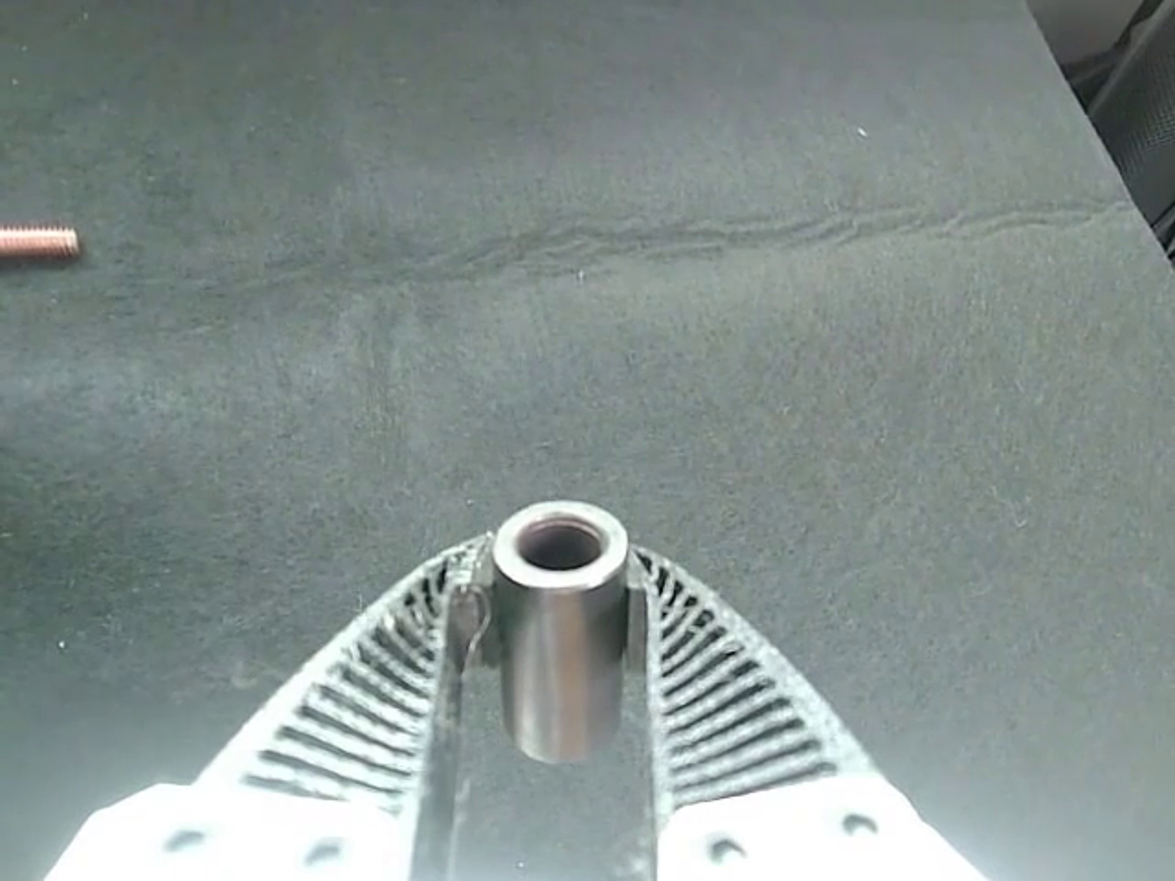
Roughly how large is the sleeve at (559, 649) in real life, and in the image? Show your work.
Physical size ≈ 4.3 cm
Edge pixels: (557, 762), (562, 502)
Size in pixels = sqrt((562 - 557)^2 + (762 - 502)^2) = 260 px
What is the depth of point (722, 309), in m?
0.34
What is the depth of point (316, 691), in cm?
9.5
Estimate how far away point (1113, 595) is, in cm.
34.8
